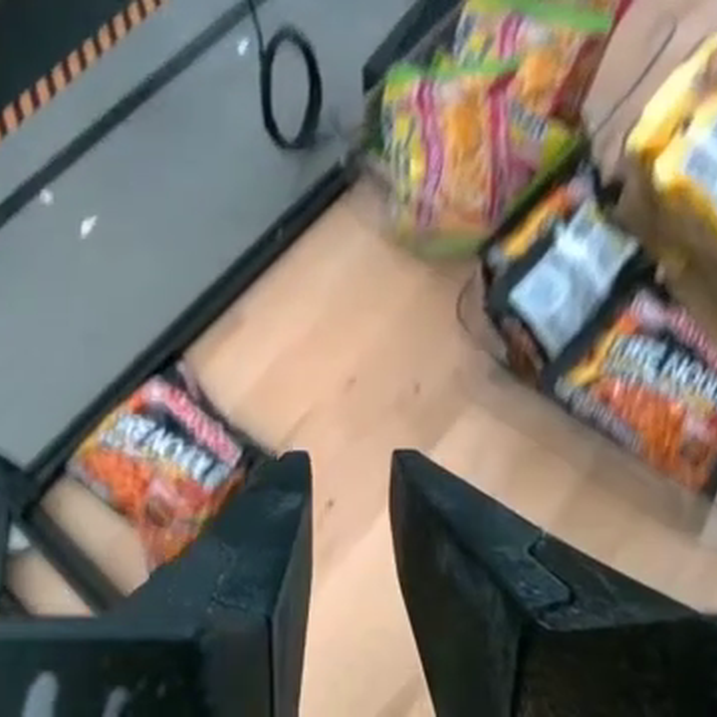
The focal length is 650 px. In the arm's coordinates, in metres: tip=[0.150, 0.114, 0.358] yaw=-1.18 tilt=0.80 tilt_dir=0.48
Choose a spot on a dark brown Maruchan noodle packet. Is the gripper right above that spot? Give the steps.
Dark brown Maruchan noodle packet: at (644, 379)
Where the gripper would land: (364, 623)
Gap right in the image ≈ 0.189 m
Gap up in the image ≈ 0.143 m
Image right, in the arm's axes = (cos(yaw), sin(yaw)) = (cos(-1.18), sin(-1.18)) = (0.381, -0.925)
Image up, in the arm's axes = (-sin(yaw), cos(yaw)) = (0.925, 0.381)
Move = gap right × image right + gap up × image up = 0.189 × (0.381, -0.925) + 0.143 × (0.925, 0.381) = (0.204, -0.120) m
New position = tip + move = (0.150, 0.114) + (0.204, -0.120) = (0.354, -0.006) m
Length of the move = √(0.204² + (-0.120)²) = 0.237 m
Lined up (within 0.02 m)? 0.237 ≥ 0.02, so no
